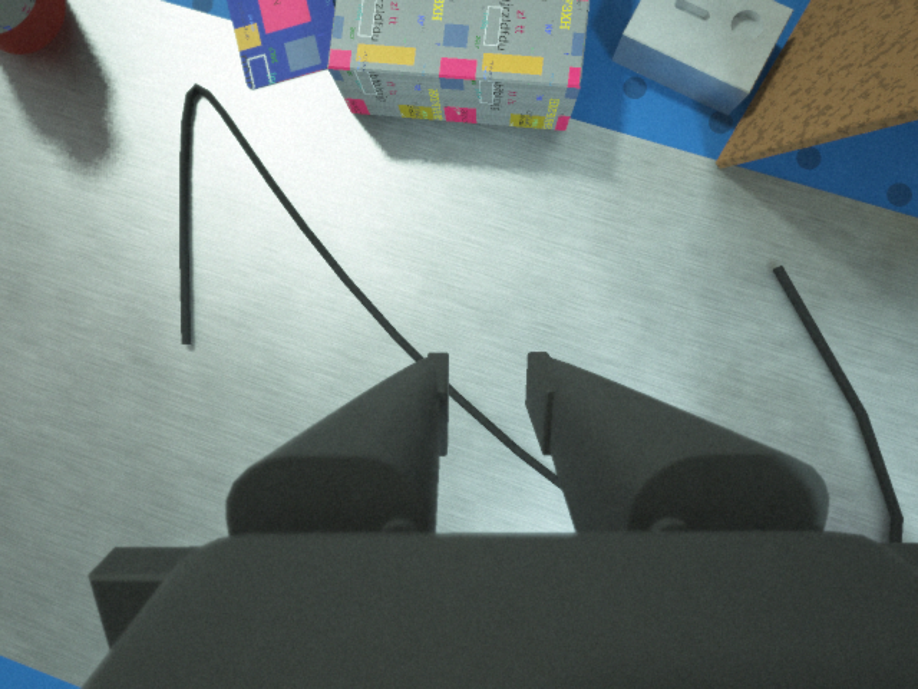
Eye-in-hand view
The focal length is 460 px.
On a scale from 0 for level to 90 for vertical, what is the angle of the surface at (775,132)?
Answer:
67 deg
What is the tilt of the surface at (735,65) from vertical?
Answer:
90 deg
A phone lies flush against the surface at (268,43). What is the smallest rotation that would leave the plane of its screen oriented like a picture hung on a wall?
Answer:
90 deg
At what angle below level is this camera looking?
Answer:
86 deg
